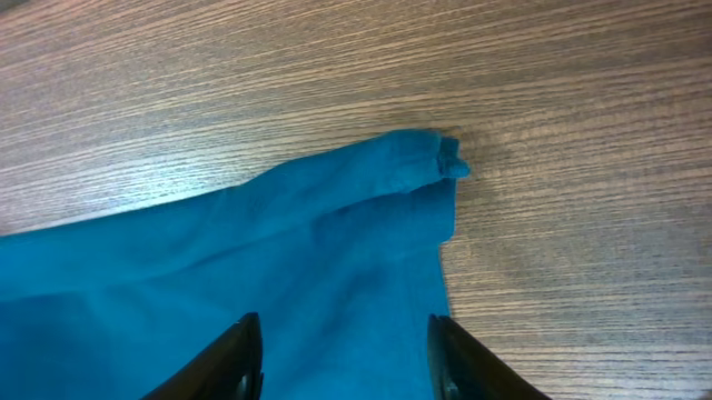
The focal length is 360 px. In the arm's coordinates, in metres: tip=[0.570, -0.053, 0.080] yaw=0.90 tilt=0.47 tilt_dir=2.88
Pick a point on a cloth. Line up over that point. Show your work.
Cloth: pixel (303, 246)
Spot straight below the gripper: (385, 271)
Gap right in the image ~ -0.042 m
Gap up in the image ~ 0.010 m
Image right, in the arm's axes = (cos(yaw), sin(yaw)) = (cos(0.90), sin(0.90)) = (0.622, 0.783)
Image up, in the arm's axes = (-sin(yaw), cos(yaw)) = (-0.783, 0.622)
Move = gap right * image right + gap up * image up = -0.042 * (0.622, 0.783) + 0.010 * (-0.783, 0.622) = (-0.034, -0.027) m
New position = tip + move = (0.570, -0.053) + (-0.034, -0.027) = (0.536, -0.080) m
Length of the move = sqrt((-0.034)**2 + (-0.027)**2) = 0.043 m
Already lined up (within 0.02 m)? 0.043 >= 0.02, so no
